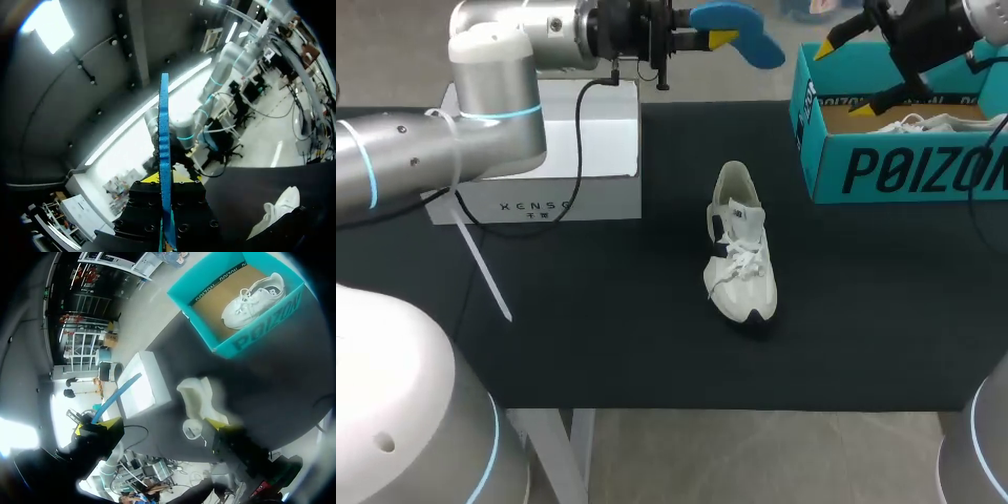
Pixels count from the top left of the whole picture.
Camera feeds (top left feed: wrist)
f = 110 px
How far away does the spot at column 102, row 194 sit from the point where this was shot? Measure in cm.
264.7

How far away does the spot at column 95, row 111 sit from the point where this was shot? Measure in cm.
255.8

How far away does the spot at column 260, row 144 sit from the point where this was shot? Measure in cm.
150.4

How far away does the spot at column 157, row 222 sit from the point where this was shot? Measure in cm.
5.3

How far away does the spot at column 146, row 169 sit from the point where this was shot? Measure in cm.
256.9

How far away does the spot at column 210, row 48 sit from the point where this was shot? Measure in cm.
304.1

